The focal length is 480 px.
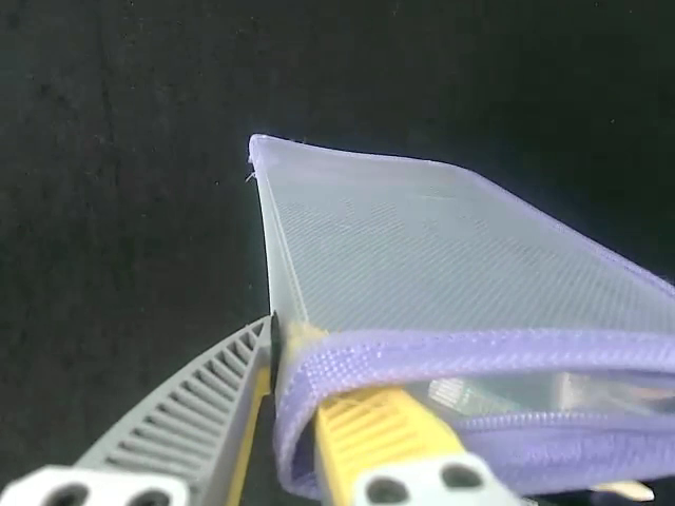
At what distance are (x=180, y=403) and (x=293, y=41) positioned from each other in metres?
0.268

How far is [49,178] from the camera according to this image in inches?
12.34

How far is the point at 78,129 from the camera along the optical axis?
314 mm

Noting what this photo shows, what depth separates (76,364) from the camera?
0.306m

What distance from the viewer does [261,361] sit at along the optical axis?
12.1cm

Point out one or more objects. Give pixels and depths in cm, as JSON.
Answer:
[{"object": "purple pouch", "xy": [422, 254], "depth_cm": 20.5}]

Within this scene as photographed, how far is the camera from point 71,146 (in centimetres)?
31.4

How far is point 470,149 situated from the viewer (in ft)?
0.990

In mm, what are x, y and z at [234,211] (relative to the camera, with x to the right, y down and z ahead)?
(-58, -22, 306)

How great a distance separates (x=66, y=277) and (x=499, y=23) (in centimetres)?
31.9

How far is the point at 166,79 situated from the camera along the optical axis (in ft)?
1.025

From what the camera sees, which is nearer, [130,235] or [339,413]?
[339,413]

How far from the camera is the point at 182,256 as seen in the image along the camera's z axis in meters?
0.307

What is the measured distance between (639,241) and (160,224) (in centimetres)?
29.9

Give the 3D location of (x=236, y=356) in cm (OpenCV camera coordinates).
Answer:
(-2.2, 2.7, 11.7)

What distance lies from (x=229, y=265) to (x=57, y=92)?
0.161 m
